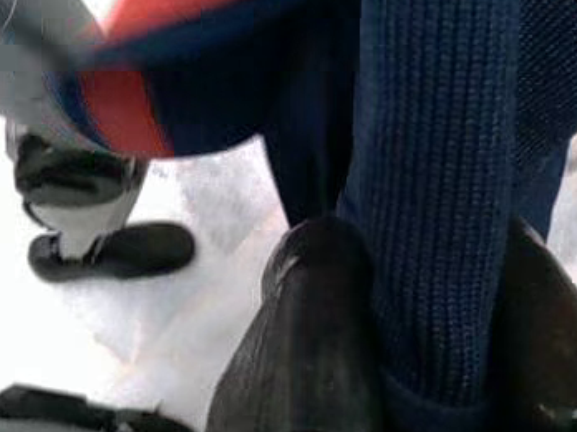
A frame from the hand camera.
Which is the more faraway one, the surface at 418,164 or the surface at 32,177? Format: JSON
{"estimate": "surface at 32,177"}

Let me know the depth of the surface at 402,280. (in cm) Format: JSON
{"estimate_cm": 6.2}

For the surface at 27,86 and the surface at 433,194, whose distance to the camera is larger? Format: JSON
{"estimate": "surface at 27,86"}

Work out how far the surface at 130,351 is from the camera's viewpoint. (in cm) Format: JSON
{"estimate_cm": 77.3}

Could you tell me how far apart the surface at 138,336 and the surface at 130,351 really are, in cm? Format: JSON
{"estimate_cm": 1.9}

